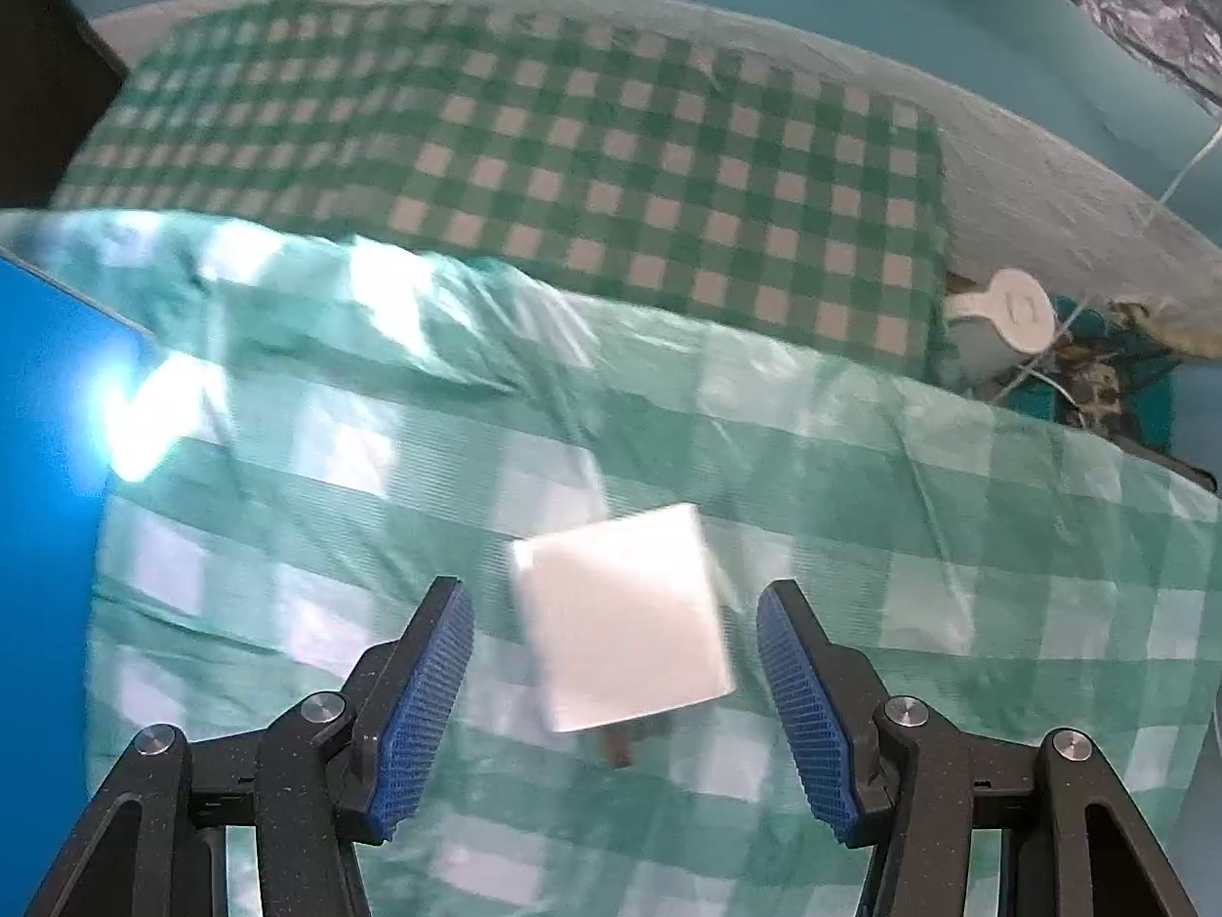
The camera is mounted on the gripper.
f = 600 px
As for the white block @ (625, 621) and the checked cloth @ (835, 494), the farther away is the checked cloth.
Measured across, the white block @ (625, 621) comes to 4.8 centimeters.
